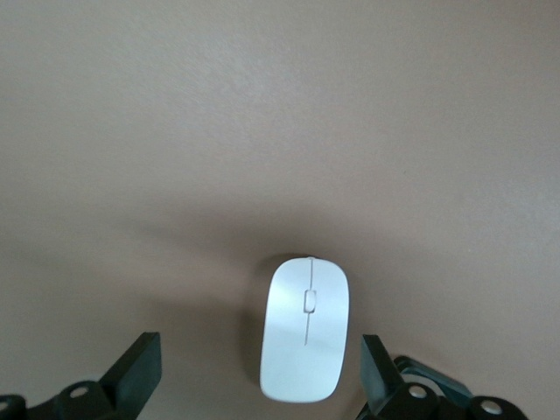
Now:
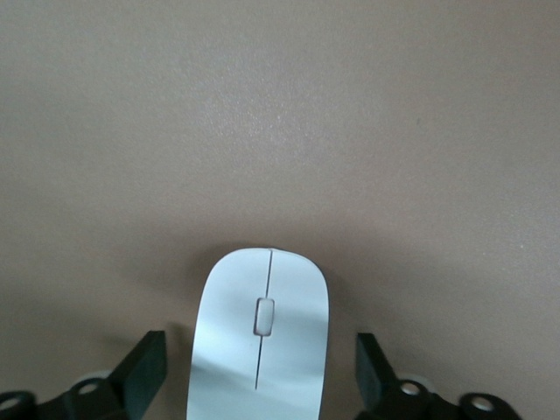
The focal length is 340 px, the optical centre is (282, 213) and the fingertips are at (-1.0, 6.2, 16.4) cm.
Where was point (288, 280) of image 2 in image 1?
[323, 279]
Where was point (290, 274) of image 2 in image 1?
[325, 275]
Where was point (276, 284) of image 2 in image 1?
[316, 281]
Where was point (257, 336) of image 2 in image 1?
[306, 313]
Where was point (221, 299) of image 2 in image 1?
[283, 290]
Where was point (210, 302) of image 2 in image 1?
[276, 291]
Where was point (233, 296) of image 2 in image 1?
[290, 288]
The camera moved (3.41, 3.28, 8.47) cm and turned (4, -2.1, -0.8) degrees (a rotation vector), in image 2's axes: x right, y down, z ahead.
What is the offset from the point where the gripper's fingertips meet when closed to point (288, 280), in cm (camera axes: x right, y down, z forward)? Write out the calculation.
Match in image 1: (323, 279)
Lens distortion: small
With the camera's turn undone = (323, 279) rotated by (-4, 2.1, 0.8) degrees = (335, 305)
Parallax in x = 335 − 288 = 47 px
Pixels from centre = 335 − 282 = 53 px
Depth = (focal length × move right − pixels from centre × move ahead) / parallax = (340 × 3.41 − 53 × 8.47) / 47 = (1159.4 − 448.91) / 47 = 710.49 / 47 = 15.1 cm
Right of the camera = (x − centre x) × depth / focal length = (288 − 282) × 15.1 / 340 = 0.3 cm
Down from the camera = (y − centre y) × depth / focal length = (280 − 213) × 15.1 / 340 = 3.0 cm
From the fingertips = (right, down, depth) − fingertips = (0.3, 3.0, 15.1) − (-1.0, 6.2, 16.4) = (1.3, -3.2, -1.3) cm
Between the fingers? no
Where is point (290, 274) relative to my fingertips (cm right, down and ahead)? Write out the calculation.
Match in image 1: (325, 275)
Lens distortion: small
With the camera's turn undone = (325, 275) rotated by (-4, 2.1, 0.8) degrees = (337, 301)
Parallax in x = 337 − 290 = 47 px
Pixels from centre = 337 − 282 = 55 px
Depth = (focal length × move right − pixels from centre × move ahead) / parallax = (340 × 3.41 − 55 × 8.47) / 47 = (1159.4 − 465.85) / 47 = 693.55 / 47 = 14.8 cm
Right of the camera = (x − centre x) × depth / focal length = (290 − 282) × 14.8 / 340 = 0.3 cm
Down from the camera = (y − centre y) × depth / focal length = (274 − 213) × 14.8 / 340 = 2.7 cm
From the fingertips = (right, down, depth) − fingertips = (0.3, 2.7, 14.8) − (-1.0, 6.2, 16.4) = (1.3, -3.5, -1.6) cm
Between the fingers? no
